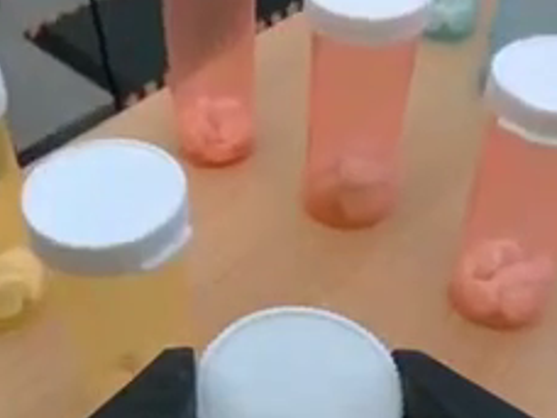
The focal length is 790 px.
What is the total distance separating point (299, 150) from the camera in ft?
0.748

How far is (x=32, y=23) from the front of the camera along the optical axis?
2198mm

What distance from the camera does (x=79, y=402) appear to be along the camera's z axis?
0.161 m

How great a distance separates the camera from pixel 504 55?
0.154 m

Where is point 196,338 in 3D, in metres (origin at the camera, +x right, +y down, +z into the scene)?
(-0.019, 0.029, 0.175)

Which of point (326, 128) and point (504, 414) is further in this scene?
point (326, 128)

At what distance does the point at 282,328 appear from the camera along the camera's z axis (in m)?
0.102

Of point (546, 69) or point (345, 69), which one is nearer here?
point (546, 69)

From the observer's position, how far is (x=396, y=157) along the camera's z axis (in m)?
0.203

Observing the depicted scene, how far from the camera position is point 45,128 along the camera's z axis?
1851 millimetres

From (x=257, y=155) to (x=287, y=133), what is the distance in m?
0.013

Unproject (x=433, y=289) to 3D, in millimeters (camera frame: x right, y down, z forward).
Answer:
(36, 19, 189)

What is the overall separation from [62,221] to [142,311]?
0.072 ft

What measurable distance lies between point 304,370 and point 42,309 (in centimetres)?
10.1

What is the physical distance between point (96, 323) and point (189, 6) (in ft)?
0.295

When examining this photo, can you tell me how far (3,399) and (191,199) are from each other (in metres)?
0.075

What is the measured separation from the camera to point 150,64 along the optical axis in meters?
2.038

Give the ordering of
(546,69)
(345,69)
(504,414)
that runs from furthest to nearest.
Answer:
(345,69), (546,69), (504,414)

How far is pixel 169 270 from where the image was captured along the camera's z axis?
12.7 cm

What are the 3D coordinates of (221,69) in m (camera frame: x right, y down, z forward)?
(-0.015, -0.035, 0.205)

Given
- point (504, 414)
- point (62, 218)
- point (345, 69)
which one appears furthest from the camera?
point (345, 69)

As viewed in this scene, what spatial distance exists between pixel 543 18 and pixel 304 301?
11.2 cm

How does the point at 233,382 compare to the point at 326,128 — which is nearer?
the point at 233,382
